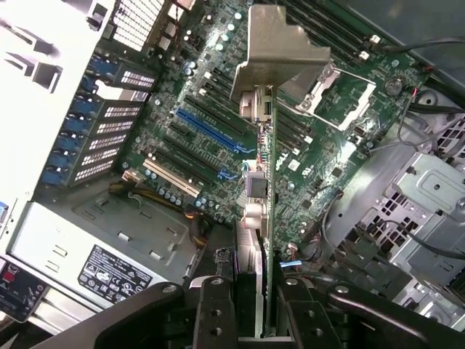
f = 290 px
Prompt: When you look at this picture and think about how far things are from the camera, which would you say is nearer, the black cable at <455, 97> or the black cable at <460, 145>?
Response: The black cable at <460, 145>

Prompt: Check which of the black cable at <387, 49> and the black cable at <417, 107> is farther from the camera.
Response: The black cable at <417, 107>

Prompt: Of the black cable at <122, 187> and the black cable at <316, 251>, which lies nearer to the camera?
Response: The black cable at <122, 187>

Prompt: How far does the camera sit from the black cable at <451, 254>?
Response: 27.9 cm

